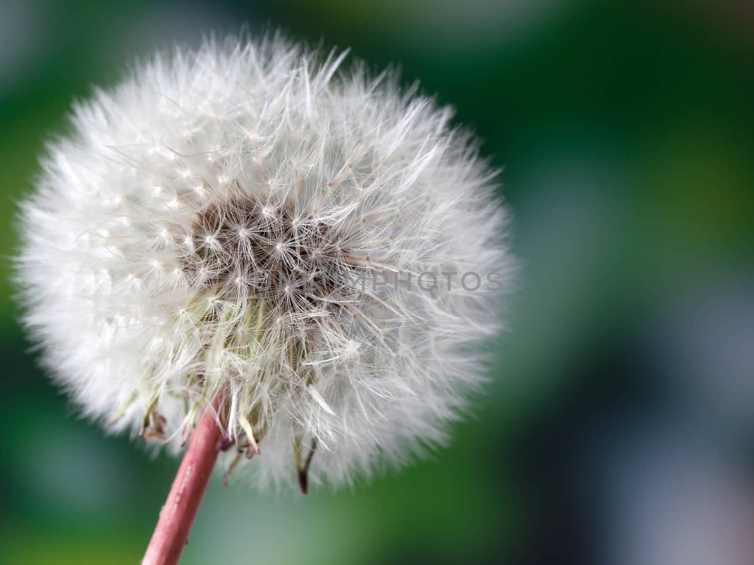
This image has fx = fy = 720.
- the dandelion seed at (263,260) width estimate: 4.3 cm
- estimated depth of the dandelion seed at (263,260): 6.1 cm
